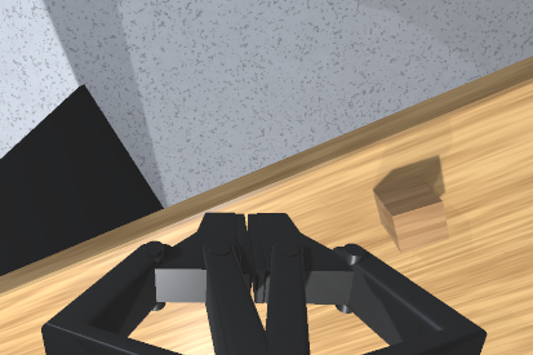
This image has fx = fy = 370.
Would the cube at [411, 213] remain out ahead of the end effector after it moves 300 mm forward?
No

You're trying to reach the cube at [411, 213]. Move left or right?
Right

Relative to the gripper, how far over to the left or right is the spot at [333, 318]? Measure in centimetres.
9.3 cm to the right

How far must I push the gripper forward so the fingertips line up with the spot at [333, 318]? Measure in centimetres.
~15.3 cm

